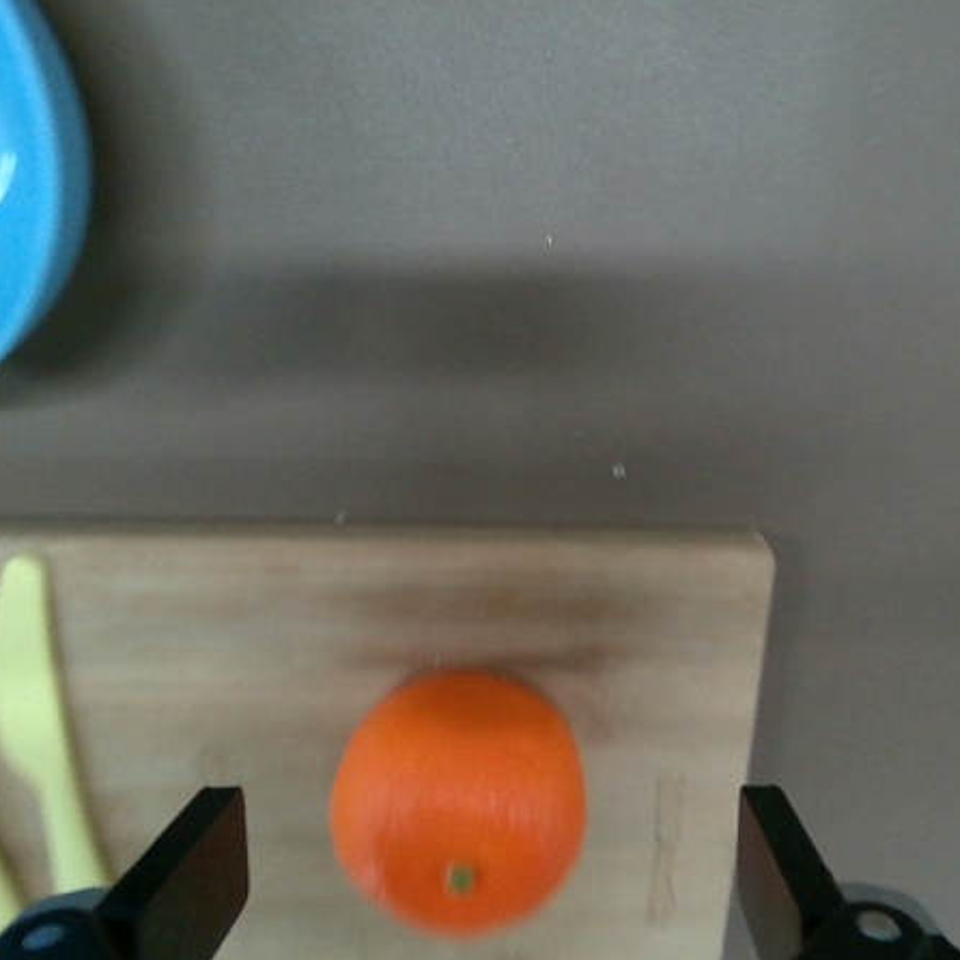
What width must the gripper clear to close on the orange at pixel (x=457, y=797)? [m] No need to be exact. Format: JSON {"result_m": 0.07}
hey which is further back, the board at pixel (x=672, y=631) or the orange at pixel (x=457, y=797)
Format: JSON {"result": "board"}
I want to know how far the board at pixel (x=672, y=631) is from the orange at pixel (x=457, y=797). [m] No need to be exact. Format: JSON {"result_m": 0.08}
